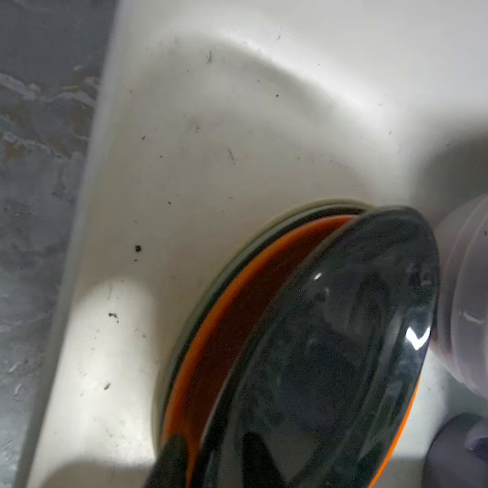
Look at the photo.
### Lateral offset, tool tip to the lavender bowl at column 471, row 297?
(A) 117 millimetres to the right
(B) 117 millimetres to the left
A

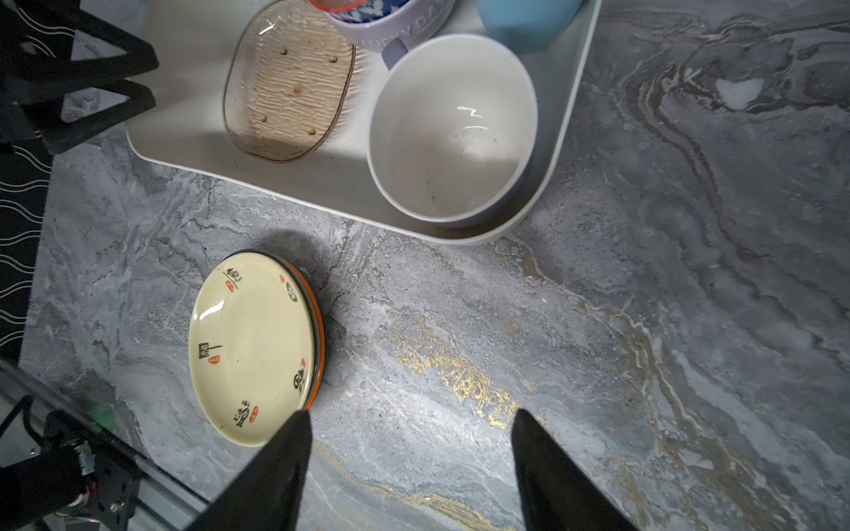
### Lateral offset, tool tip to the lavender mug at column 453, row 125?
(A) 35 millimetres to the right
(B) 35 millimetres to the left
A

